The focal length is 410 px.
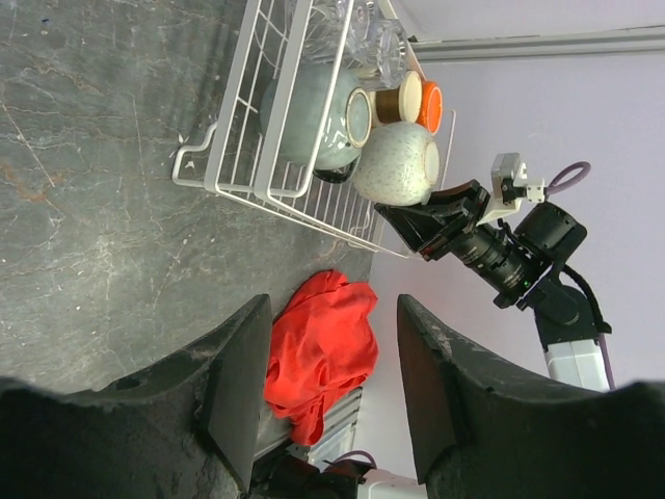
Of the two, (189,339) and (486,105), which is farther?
(486,105)

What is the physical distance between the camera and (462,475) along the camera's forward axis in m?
0.07

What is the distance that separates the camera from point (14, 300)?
266 mm

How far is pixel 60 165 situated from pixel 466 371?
30.6 centimetres

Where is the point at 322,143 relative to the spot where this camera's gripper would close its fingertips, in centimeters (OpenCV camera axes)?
(-1.2, -11.1, 20.8)

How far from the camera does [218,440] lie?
0.08 meters

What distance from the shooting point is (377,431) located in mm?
875

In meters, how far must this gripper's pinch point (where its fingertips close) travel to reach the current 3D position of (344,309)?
0.52

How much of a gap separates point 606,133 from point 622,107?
0.05m

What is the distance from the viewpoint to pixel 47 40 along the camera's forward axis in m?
0.26

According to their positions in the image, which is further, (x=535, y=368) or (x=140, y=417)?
(x=535, y=368)

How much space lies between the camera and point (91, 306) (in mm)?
315

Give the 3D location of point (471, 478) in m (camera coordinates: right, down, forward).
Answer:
(0.023, 0.041, 0.071)

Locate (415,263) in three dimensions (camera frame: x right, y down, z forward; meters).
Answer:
(0.158, 0.030, 0.845)

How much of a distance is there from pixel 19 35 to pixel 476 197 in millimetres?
423

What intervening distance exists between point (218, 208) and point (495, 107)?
2.018 feet

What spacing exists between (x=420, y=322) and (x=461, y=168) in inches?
29.88

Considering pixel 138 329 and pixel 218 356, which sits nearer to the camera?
pixel 218 356

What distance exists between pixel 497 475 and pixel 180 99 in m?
0.38

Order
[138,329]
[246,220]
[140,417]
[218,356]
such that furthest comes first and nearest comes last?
1. [246,220]
2. [138,329]
3. [218,356]
4. [140,417]

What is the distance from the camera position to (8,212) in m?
0.26

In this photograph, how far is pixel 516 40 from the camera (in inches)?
29.71

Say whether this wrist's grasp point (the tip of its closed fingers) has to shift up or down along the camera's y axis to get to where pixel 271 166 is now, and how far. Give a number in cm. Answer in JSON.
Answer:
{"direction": "up", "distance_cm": 8.2}

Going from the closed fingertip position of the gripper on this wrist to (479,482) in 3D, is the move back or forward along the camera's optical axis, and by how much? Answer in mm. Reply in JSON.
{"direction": "back", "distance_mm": 79}

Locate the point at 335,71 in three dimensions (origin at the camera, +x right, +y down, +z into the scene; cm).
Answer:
(-0.3, -13.4, 30.5)

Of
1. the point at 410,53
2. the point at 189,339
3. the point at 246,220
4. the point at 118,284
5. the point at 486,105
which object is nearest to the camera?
the point at 118,284

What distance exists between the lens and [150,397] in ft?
0.20
